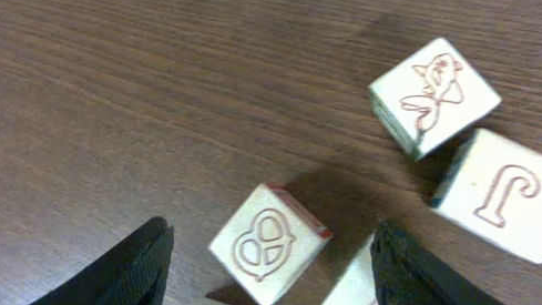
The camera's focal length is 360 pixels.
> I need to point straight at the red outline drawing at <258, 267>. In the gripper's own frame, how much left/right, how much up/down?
The alignment correction needed for the red outline drawing at <258, 267> in the end effector's frame is 0.004 meters left and 0.030 meters down.
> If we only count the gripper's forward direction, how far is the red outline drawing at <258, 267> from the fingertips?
The red outline drawing at <258, 267> is 0.016 meters ahead.
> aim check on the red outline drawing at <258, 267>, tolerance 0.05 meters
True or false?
true
